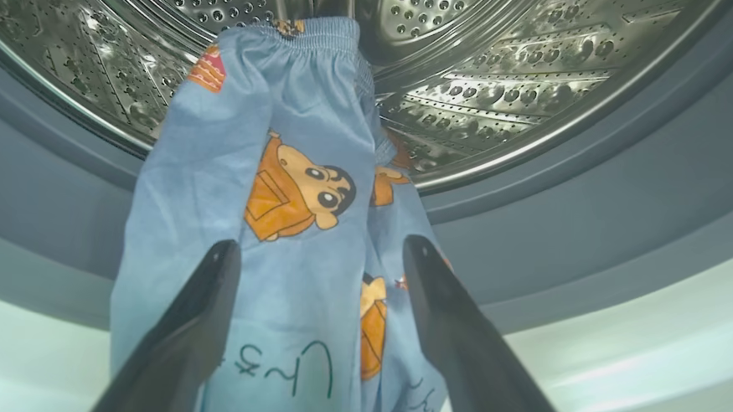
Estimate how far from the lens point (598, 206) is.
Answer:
155 mm from the camera.
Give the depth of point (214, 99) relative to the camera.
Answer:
Roughly 133 mm.
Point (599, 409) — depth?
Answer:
The depth is 195 mm.
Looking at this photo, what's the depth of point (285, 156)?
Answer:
Estimated at 134 mm.
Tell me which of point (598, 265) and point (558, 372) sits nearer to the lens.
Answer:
Point (598, 265) is nearer the lens.
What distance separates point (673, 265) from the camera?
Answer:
Depth: 136 mm.
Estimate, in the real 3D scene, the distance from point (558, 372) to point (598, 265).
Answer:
The distance is about 64 mm.
